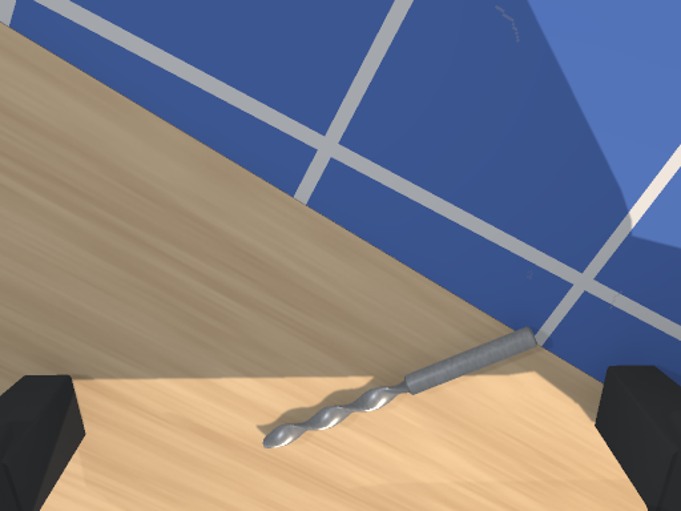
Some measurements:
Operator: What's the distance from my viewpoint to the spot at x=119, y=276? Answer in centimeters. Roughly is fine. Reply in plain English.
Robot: It's 10 centimetres away.
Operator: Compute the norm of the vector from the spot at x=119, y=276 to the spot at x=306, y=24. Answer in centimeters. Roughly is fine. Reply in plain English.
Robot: My estimate is 6 centimetres.
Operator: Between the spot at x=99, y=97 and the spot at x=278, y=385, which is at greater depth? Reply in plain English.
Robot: Looks like the spot at x=278, y=385.
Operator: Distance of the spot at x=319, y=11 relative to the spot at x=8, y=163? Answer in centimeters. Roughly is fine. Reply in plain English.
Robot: ~6 centimetres
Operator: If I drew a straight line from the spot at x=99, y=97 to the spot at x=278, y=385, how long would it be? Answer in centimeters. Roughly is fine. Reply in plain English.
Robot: approx 6 centimetres
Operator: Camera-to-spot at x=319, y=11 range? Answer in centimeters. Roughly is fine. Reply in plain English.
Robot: Somewhere near 9 centimetres.
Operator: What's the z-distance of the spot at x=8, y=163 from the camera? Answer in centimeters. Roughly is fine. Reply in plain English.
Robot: Looks like 10 centimetres.
